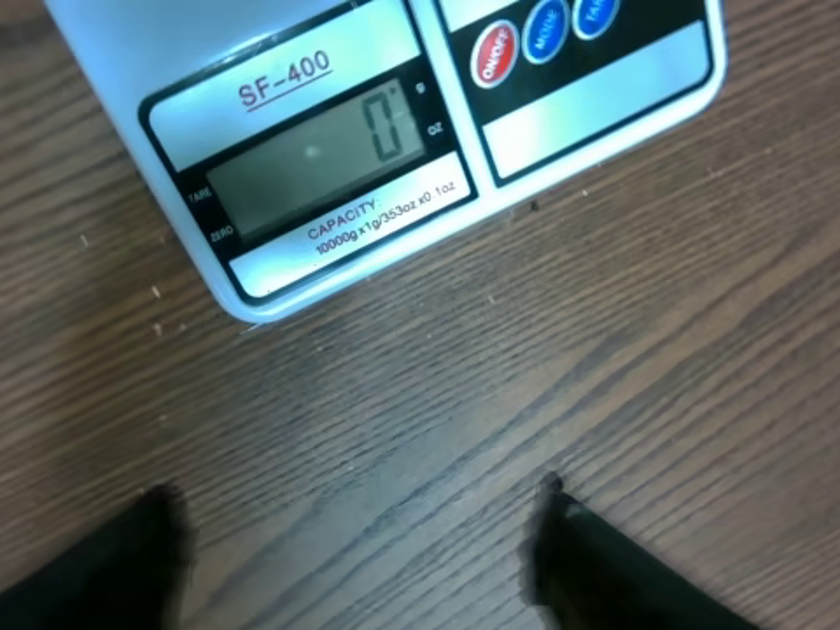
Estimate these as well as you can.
I need the length of the display at [357, 140].
=> 0.052 metres
Could you tell me the width of the display at [357, 140]?
=> 0.020 metres
Along the viewing direction, how far away is the display at [357, 140]?
=> 0.140 metres
